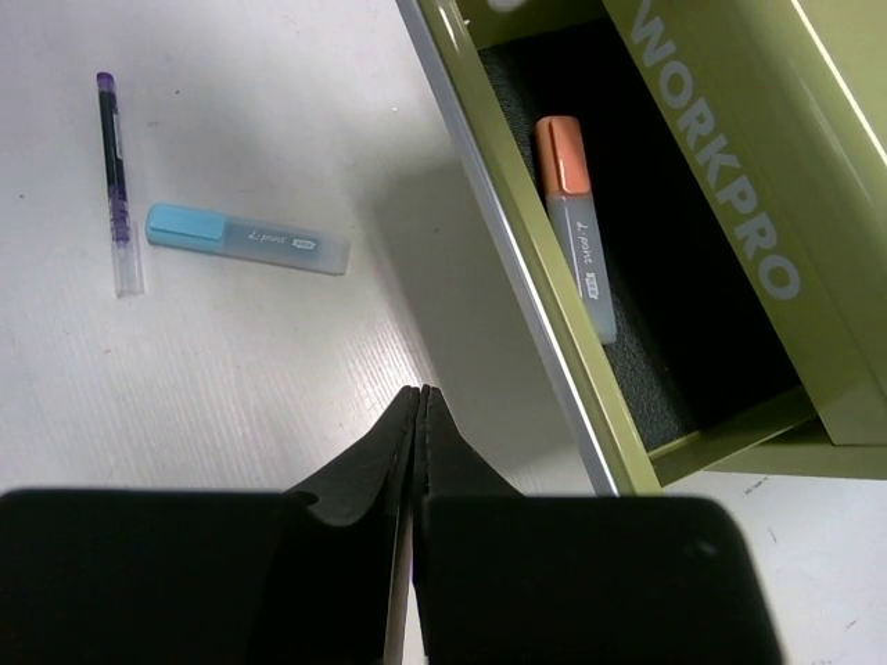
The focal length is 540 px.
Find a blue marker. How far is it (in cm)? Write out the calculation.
Location: (180, 227)
Edge pixels: (147, 221), (346, 255)
Apparent size = sqrt((346 - 147)^2 + (255 - 221)^2) = 202 px
Actual size ≈ 11.5 cm
Depth = focal length * actual size / apparent size = 540 * 11.5 / 202 = 30.7 cm
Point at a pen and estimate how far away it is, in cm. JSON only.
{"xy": [125, 238], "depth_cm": 31.6}
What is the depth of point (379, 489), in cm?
8.0
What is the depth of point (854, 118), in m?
0.166
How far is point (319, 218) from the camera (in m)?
0.341
